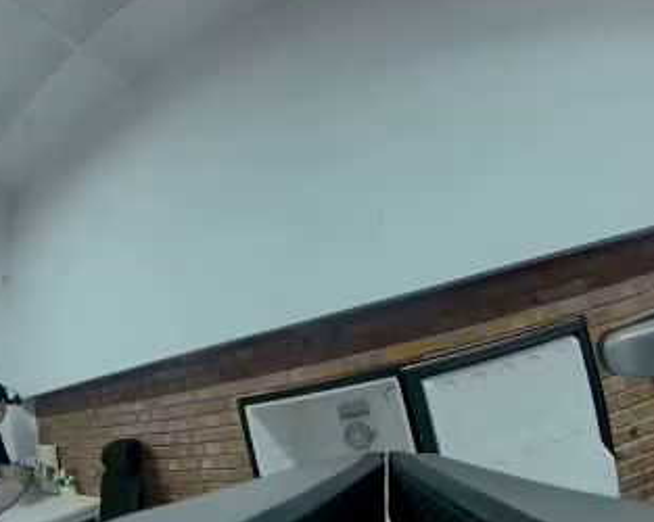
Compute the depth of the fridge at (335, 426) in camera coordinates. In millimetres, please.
794
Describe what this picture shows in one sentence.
A tilted view of a room shows a pale upper wall above a brick wall, with an open dark-framed, white-lined unit that looks like a fridge, a black chair, part of a person at the left edge, and the gripper at the bottom.
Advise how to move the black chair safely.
Hold it firmly by its backrest and move it slowly, keeping clear of the white table beside it.
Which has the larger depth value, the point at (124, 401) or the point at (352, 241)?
point at (124, 401)
